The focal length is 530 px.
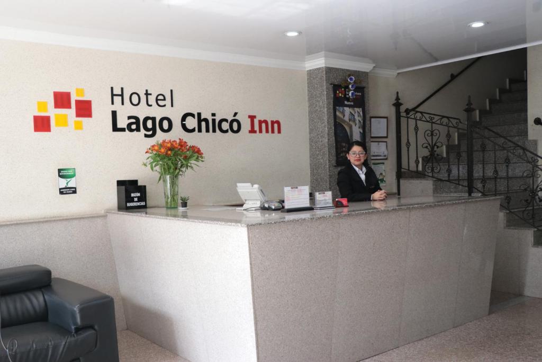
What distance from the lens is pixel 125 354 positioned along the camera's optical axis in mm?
4223

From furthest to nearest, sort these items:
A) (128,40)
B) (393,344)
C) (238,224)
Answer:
(128,40)
(393,344)
(238,224)

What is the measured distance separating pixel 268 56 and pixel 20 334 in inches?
152

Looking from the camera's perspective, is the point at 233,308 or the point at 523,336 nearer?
the point at 233,308

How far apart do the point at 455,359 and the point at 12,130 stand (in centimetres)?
400

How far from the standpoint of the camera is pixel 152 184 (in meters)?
5.29

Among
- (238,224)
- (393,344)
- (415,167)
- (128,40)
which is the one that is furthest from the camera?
(415,167)

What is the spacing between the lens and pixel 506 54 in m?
8.98

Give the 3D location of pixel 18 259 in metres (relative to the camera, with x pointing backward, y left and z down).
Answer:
(-4.41, 2.12, 0.66)

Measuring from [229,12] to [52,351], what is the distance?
2.86 meters

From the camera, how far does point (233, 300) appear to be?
3398 mm

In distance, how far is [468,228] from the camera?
4.64m

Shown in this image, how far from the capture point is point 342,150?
21.0 ft

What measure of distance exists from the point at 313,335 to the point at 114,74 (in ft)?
10.1

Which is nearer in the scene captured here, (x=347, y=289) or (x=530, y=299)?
(x=347, y=289)

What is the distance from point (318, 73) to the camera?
637cm

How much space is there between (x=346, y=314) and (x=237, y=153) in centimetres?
265

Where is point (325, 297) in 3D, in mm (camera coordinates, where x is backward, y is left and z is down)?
(-3625, -377, 798)

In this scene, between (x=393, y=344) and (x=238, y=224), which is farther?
(x=393, y=344)

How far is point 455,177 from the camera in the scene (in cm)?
706

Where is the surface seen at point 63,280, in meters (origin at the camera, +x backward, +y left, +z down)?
(-4.26, 1.68, 0.81)

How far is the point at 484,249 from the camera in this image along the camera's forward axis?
479 cm

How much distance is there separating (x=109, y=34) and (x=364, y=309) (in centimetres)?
330
